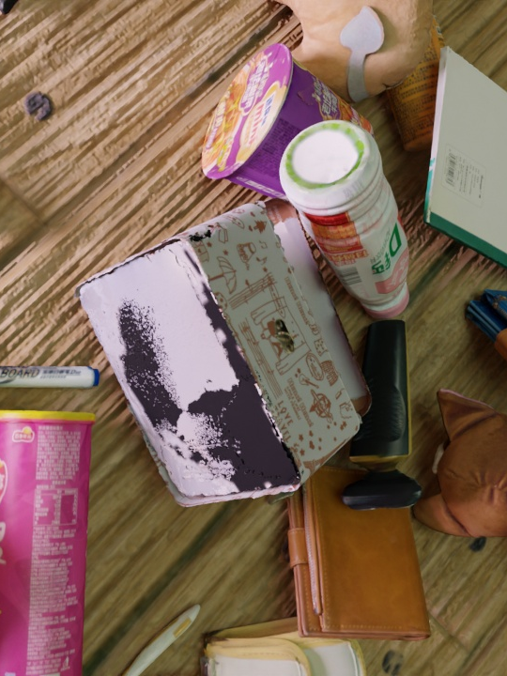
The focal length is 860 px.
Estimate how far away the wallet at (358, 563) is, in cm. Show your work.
Endpoints: (356, 470), (356, 638)
True size ~ 12.9 cm
Apparent size = 638 - 470 = 168 px
Depth = focal length * true size / apparent size = 860 * 12.9 / 168 = 66.0 cm
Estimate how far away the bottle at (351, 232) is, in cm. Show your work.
Endpoints: (315, 124), (380, 318)
True size ~ 15.3 cm
Apparent size = sqrt((380 - 315)**2 + (318 - 124)**2) = 205 px
Depth = focal length * true size / apparent size = 860 * 15.3 / 205 = 64.2 cm
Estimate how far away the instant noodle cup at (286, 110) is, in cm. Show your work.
Endpoints: (307, 70), (208, 177)
True size ~ 11.2 cm
Apparent size = sqrt((307 - 208)**2 + (177 - 70)**2) = 146 px
Depth = focal length * true size / apparent size = 860 * 11.2 / 146 = 66.0 cm
